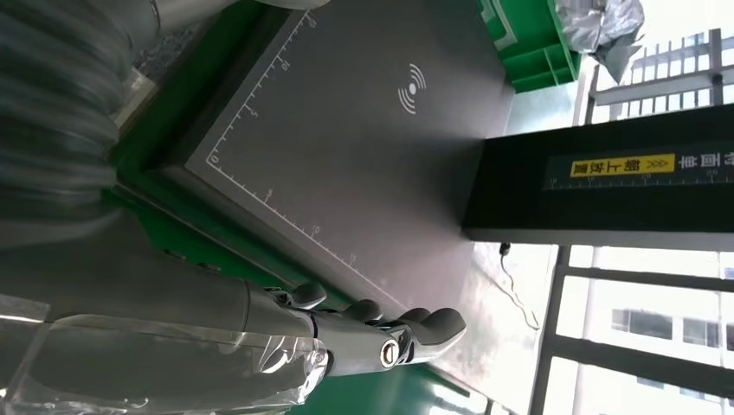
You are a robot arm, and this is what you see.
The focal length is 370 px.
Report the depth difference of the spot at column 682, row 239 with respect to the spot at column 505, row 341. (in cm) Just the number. -31.6
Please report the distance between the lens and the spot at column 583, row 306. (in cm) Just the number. 290.0
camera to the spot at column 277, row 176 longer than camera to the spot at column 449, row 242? no
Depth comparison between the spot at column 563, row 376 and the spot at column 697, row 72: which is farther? spot at column 697, row 72
